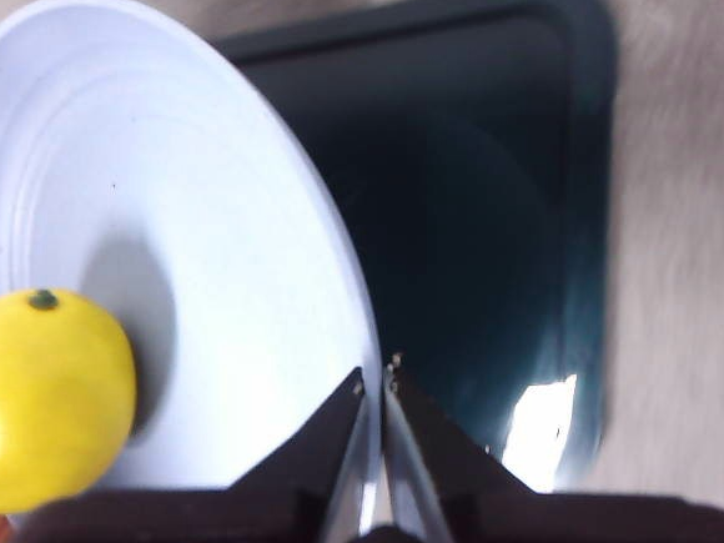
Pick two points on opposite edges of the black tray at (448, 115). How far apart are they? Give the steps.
True span: about 15.9 cm
Edges: (407, 2), (502, 447)
Apparent span = sqrt((502 - 407)^2 + (447 - 2)^2) = 455 px
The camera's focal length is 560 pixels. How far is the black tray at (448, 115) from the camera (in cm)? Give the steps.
Depth = focal length * true span / apparent span = 560 * 15.9 / 455 = 19.6 cm
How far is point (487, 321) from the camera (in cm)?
19.6
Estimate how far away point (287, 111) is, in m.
0.225
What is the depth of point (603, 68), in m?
0.170
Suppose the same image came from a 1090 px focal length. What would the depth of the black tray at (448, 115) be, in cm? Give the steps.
Depth = focal length * true span / apparent span = 1090 * 15.9 / 455 = 38.1 cm
